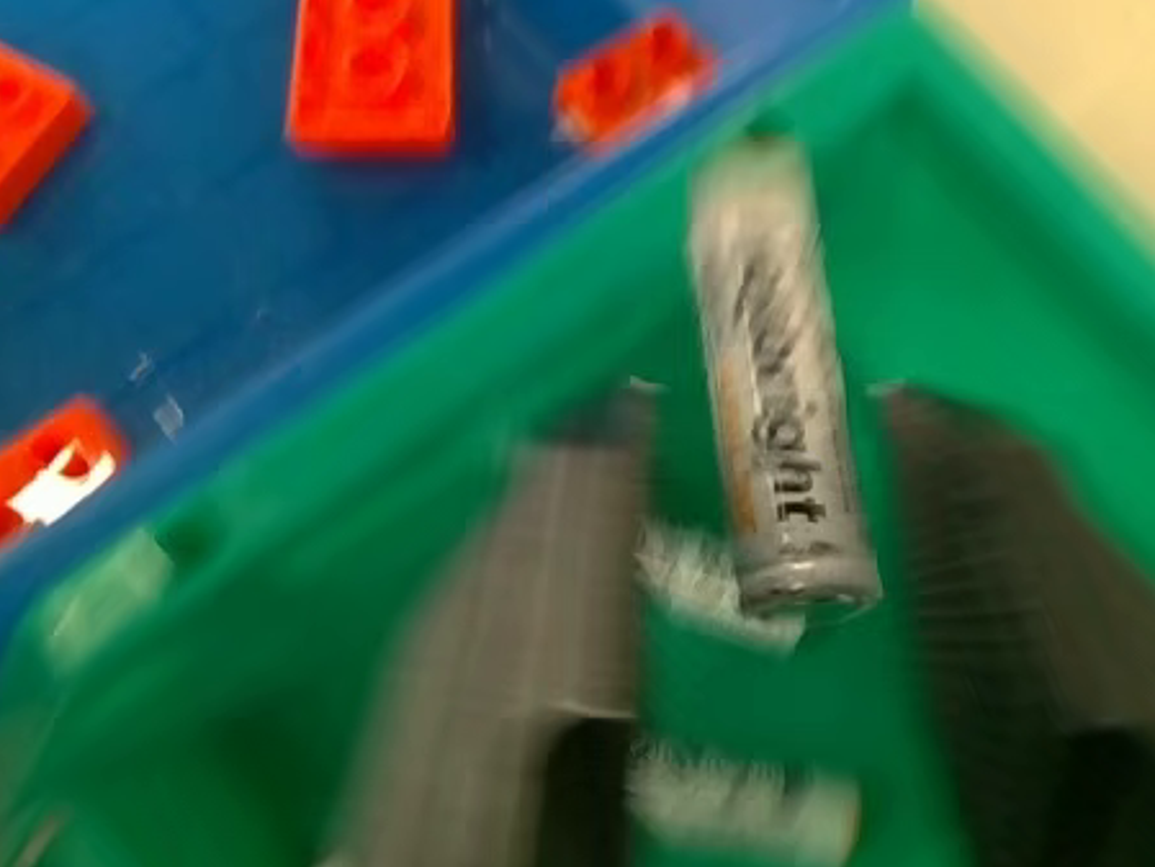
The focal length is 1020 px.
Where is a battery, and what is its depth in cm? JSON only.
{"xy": [803, 559], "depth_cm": 10.2}
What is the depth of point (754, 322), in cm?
12.0
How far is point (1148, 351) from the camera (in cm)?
13.5
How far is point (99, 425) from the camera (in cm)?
17.9
